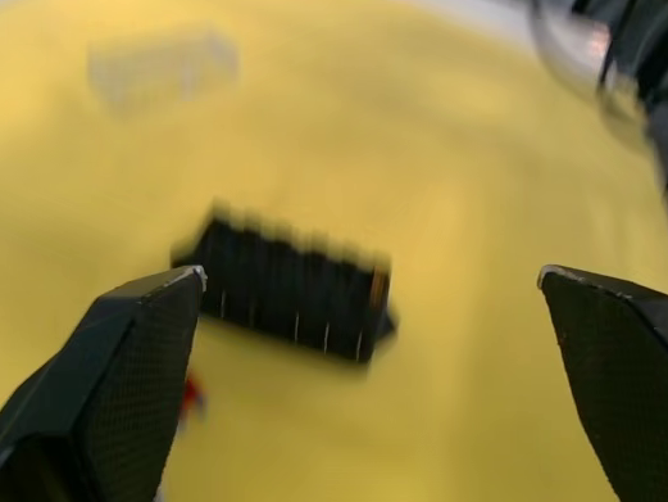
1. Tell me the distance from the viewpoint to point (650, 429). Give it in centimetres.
~7 cm
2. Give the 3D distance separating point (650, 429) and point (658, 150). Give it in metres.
~0.46 m
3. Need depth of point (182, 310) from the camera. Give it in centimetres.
~9 cm
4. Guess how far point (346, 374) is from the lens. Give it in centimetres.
~24 cm
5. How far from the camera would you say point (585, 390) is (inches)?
~3 in
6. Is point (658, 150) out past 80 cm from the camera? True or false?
false
